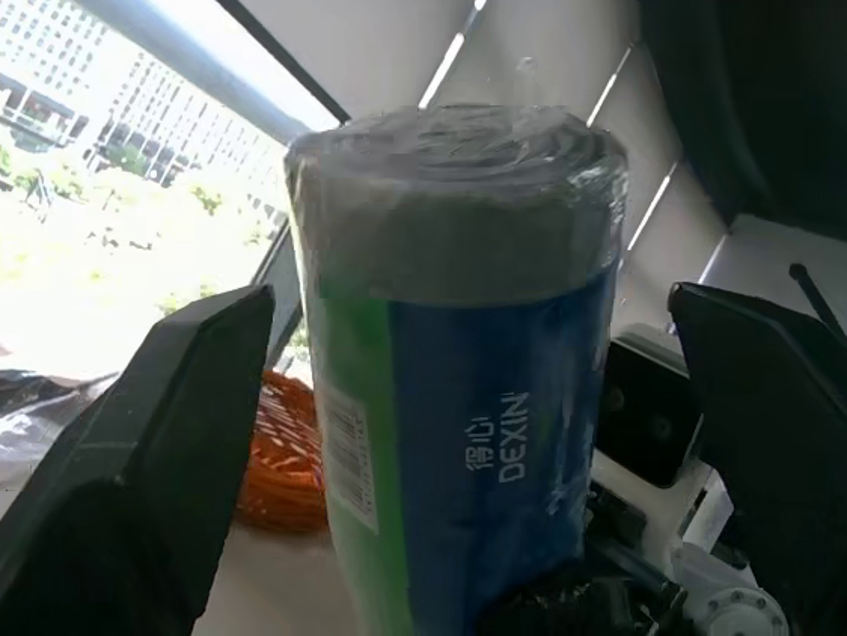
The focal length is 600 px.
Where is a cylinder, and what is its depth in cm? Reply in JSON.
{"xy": [458, 228], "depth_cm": 8.0}
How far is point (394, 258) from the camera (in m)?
0.08
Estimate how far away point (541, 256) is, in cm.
8.3
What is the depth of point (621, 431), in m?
0.18
